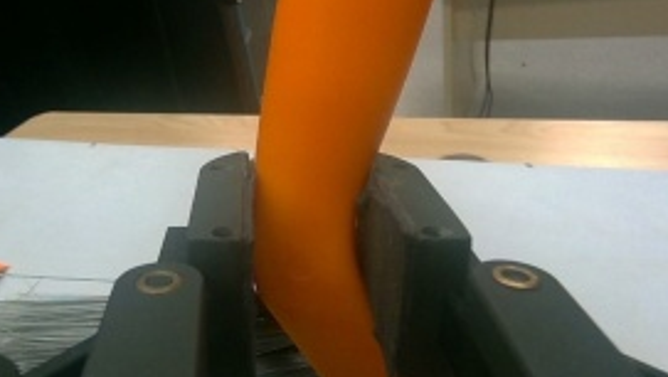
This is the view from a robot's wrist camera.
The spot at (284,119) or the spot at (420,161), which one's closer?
spot at (284,119)

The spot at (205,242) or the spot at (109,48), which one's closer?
spot at (205,242)

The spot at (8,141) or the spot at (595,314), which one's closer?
spot at (595,314)

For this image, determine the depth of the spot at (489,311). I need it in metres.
0.070

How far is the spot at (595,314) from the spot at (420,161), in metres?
0.172

